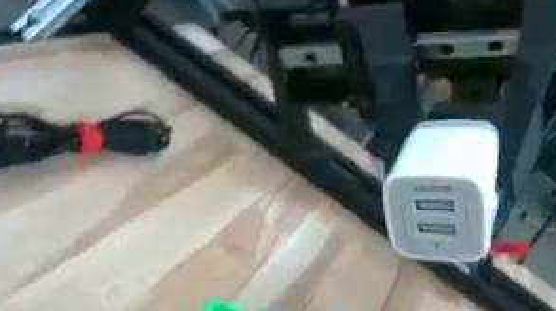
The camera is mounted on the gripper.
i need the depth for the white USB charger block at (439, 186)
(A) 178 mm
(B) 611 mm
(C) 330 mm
(A) 178 mm
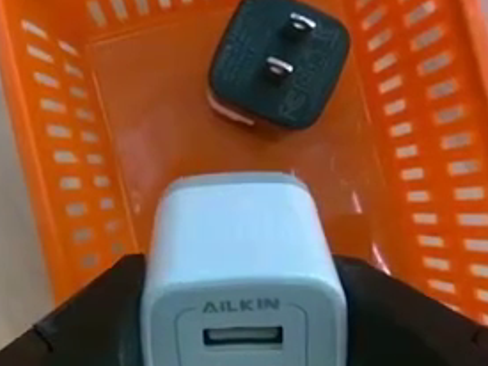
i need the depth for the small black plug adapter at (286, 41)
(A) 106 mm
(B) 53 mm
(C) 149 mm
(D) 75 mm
(C) 149 mm
